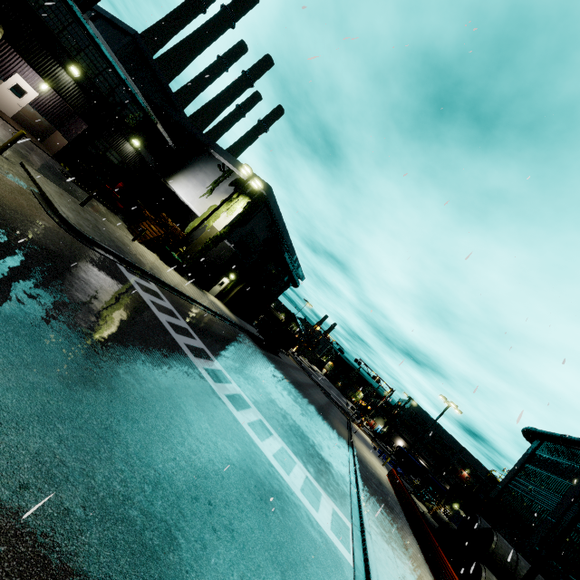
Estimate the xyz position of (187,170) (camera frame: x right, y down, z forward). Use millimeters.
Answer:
(-9909, -11481, 27938)

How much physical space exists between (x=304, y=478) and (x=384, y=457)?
126ft

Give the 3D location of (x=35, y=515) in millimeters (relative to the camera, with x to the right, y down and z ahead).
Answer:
(-2881, 2553, 3287)

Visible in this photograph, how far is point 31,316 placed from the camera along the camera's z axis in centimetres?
587

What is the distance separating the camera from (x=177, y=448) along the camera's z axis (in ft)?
20.6

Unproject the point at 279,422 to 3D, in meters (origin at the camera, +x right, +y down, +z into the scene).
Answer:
(-0.51, 6.53, 14.26)

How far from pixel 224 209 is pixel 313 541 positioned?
23323 millimetres

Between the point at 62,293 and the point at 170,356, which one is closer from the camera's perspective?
the point at 62,293

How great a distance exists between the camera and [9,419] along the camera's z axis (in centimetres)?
390

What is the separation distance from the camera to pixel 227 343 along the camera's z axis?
62.5 ft

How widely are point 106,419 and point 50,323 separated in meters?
2.57

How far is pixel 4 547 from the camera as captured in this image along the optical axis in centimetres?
287

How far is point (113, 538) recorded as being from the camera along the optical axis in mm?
3760

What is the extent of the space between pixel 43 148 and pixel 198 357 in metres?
20.9

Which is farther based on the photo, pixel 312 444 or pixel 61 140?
pixel 61 140

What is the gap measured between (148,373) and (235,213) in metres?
19.1

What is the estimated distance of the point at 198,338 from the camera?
14.5 meters

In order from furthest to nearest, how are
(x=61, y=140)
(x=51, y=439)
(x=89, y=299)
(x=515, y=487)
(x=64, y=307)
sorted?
(x=515, y=487)
(x=61, y=140)
(x=89, y=299)
(x=64, y=307)
(x=51, y=439)

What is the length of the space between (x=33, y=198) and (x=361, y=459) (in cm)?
2678

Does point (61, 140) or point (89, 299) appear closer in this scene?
point (89, 299)

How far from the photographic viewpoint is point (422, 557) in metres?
14.6

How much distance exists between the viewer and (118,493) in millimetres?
4316

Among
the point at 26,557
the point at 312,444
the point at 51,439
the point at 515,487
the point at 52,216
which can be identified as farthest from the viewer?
the point at 515,487
